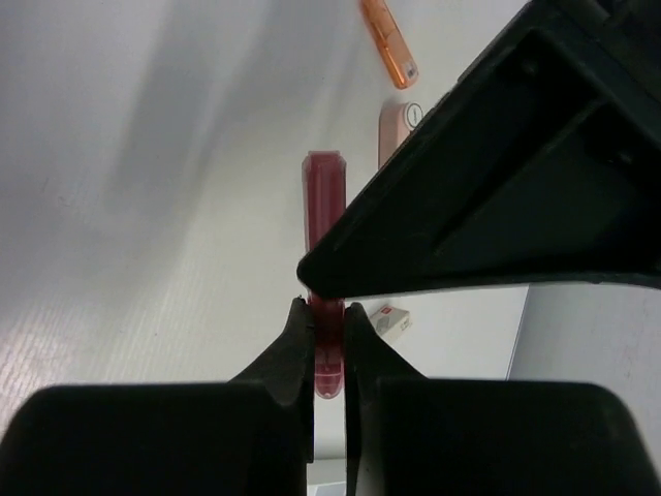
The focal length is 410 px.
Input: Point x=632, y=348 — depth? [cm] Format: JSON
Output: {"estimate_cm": 54.1}
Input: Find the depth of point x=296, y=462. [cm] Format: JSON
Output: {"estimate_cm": 6.8}
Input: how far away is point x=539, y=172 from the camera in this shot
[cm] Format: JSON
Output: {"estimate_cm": 9.0}
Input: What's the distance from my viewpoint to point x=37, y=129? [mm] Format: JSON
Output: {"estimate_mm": 208}
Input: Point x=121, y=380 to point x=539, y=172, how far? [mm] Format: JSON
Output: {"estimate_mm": 257}
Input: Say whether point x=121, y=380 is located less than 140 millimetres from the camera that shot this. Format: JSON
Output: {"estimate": false}
